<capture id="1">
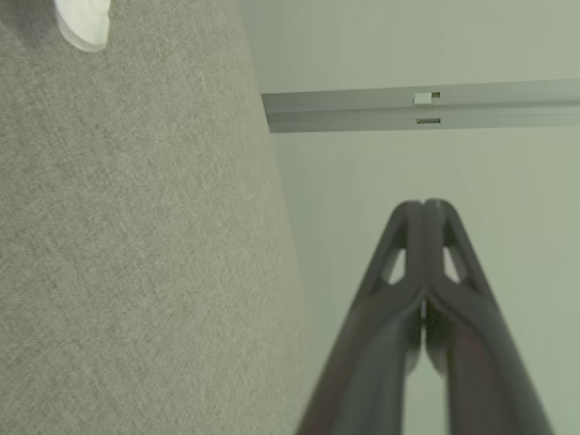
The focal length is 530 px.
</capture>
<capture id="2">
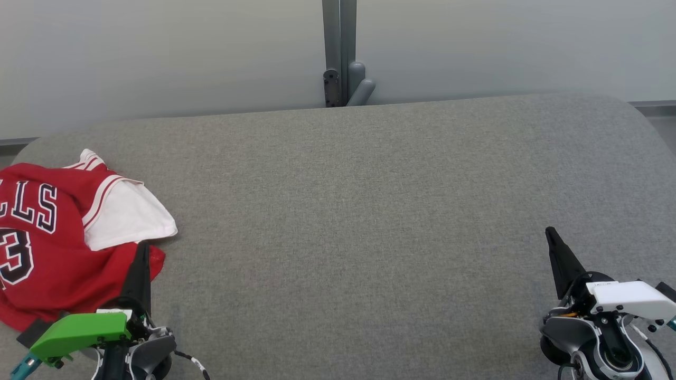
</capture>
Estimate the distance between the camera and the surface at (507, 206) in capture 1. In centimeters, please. 76.0 cm
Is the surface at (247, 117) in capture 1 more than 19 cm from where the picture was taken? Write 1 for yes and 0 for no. 1
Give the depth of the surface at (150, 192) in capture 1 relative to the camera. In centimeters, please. 26.7 cm
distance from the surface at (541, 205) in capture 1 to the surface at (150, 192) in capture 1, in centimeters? 65.3 cm
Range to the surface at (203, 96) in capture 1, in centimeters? 31.9 cm
